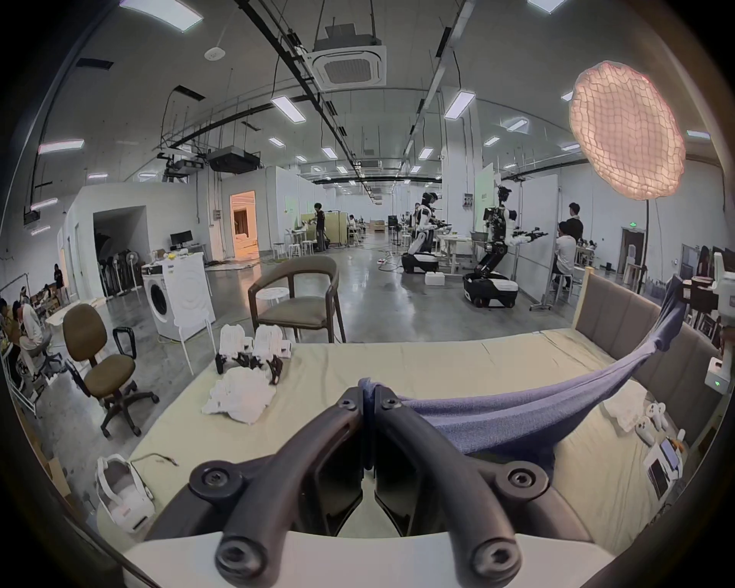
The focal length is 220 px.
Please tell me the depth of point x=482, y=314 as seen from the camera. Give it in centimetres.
Looks like 231.5 centimetres.
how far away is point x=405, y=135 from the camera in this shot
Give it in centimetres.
About 614.5 centimetres.
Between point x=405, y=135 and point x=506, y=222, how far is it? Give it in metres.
Roughly 6.157 metres.
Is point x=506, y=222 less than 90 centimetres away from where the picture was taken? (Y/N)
N
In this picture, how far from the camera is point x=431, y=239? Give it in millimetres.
About 3962 millimetres from the camera.
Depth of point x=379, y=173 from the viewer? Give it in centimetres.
Approximately 706.0 centimetres.
